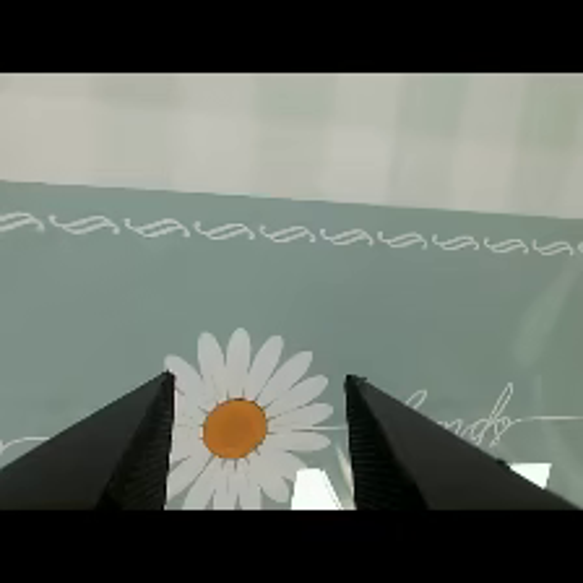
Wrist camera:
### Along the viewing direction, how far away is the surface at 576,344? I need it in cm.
~41.3 cm

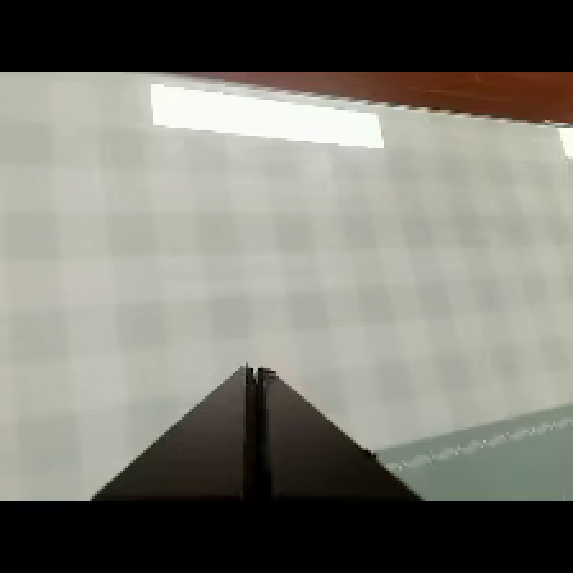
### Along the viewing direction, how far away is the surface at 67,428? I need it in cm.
~43.4 cm

